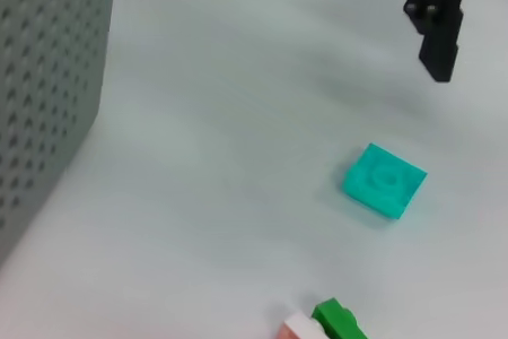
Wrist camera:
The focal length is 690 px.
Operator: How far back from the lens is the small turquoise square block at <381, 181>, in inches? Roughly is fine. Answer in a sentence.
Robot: From the lens, the small turquoise square block at <381, 181> is about 13 inches away.
